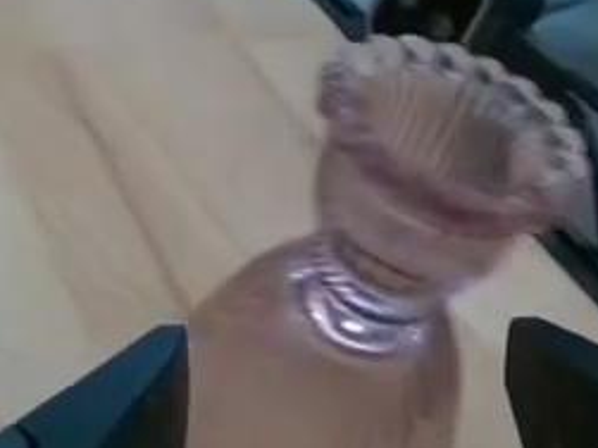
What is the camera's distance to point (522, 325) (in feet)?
0.34

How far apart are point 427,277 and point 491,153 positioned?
20 millimetres

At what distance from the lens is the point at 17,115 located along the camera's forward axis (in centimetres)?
21.5

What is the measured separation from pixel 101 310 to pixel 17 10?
0.409ft

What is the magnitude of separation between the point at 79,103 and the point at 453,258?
0.15 m

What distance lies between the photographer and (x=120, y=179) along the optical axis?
0.684 feet

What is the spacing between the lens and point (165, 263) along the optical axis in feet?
0.63

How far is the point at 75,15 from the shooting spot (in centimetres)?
25.6

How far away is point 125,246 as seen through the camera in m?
0.19

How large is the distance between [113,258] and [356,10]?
0.540ft

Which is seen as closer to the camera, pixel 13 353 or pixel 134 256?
pixel 13 353

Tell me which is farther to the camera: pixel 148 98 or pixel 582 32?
pixel 582 32

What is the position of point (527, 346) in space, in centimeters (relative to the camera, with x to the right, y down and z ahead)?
(3.0, 1.6, 10.1)

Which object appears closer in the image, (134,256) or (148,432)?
(148,432)

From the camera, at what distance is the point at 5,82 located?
0.734 ft

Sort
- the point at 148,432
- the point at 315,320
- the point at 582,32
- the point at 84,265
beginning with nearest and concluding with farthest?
the point at 148,432, the point at 315,320, the point at 84,265, the point at 582,32

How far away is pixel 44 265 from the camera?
7.17 inches

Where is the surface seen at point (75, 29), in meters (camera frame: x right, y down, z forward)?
(-0.074, -0.064, 0.251)

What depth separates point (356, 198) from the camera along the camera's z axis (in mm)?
104

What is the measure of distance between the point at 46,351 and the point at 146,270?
0.03 meters

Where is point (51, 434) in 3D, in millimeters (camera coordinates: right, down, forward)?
(-23, 20, 72)

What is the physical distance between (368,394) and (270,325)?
0.062ft

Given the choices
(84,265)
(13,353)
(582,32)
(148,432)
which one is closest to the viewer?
(148,432)
